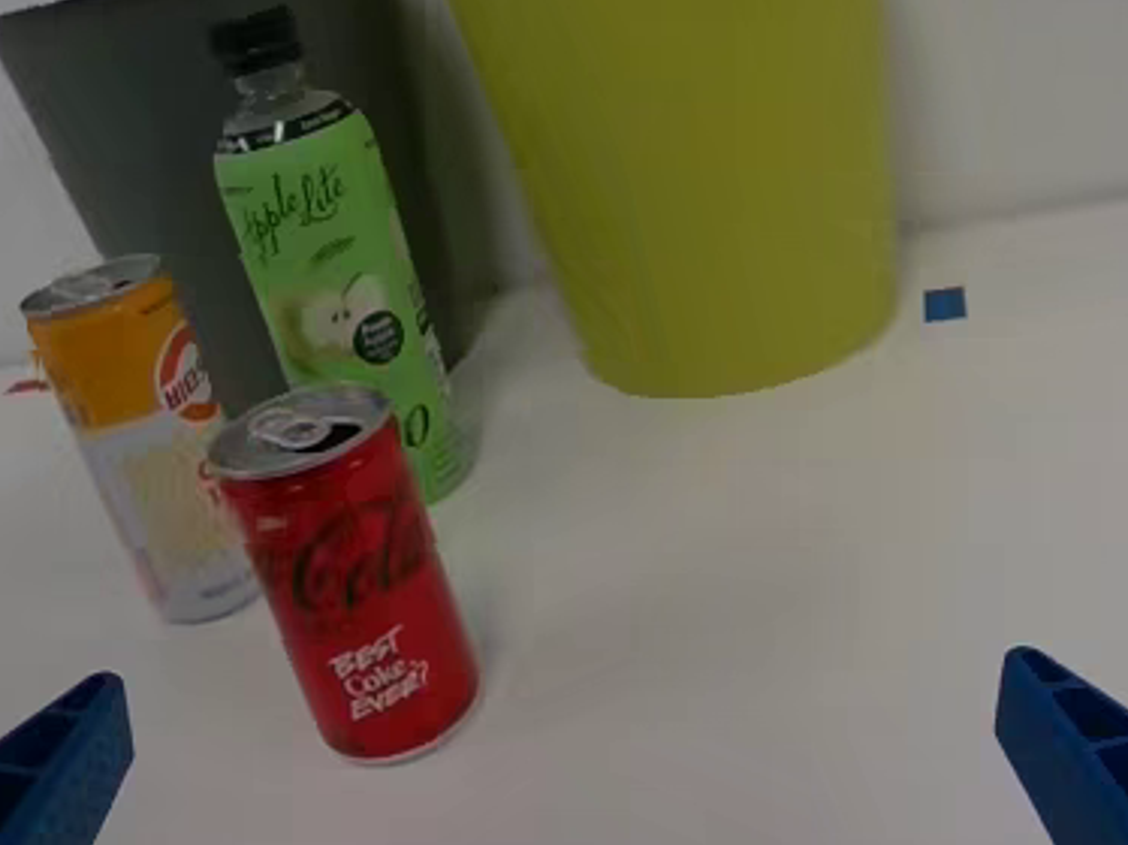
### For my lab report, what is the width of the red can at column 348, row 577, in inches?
Close to 2 in.

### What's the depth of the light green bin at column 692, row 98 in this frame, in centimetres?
The camera is 46 cm from the light green bin at column 692, row 98.

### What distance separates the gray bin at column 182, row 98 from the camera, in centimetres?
Depth: 50 cm.

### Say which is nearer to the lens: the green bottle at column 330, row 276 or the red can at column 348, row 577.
The closer one is the red can.

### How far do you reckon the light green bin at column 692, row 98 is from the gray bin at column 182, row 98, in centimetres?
They're about 21 cm apart.

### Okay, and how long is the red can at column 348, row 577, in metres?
Around 0.11 m long.

